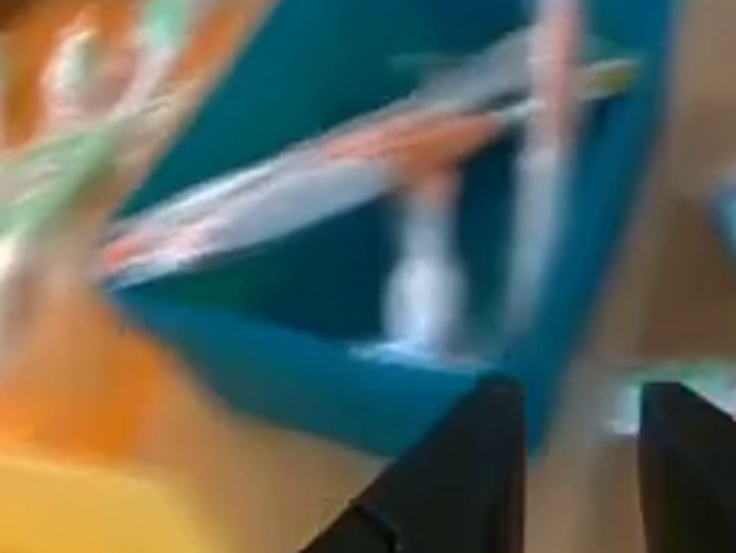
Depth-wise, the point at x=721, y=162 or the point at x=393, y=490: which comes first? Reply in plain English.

Comparing how far the point at x=721, y=162 and the point at x=393, y=490 are from the camera, the nearer is the point at x=393, y=490.

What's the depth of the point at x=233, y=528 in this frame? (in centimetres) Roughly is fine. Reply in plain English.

The point at x=233, y=528 sits 30 centimeters from the camera.

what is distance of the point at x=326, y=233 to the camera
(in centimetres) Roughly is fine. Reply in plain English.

The point at x=326, y=233 is at a depth of 31 centimeters.

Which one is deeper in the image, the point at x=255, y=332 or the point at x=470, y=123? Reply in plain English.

Of the pair the point at x=470, y=123 and the point at x=255, y=332, the one farther out is the point at x=470, y=123.

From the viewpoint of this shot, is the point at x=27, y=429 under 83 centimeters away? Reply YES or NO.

YES

